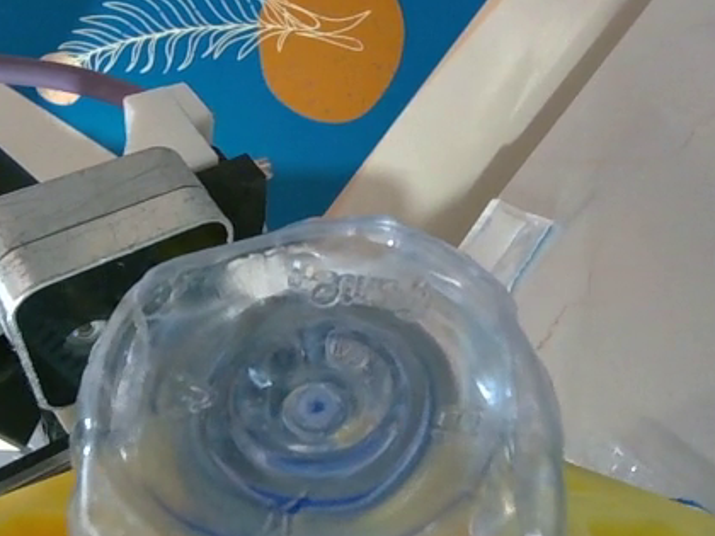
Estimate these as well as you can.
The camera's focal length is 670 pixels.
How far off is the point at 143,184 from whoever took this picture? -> 0.122 meters
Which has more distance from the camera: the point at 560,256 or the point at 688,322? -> The point at 560,256
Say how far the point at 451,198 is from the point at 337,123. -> 0.170 meters
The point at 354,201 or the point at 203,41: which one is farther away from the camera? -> The point at 354,201
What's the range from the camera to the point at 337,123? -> 0.720 meters
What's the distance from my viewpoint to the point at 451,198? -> 0.796 meters
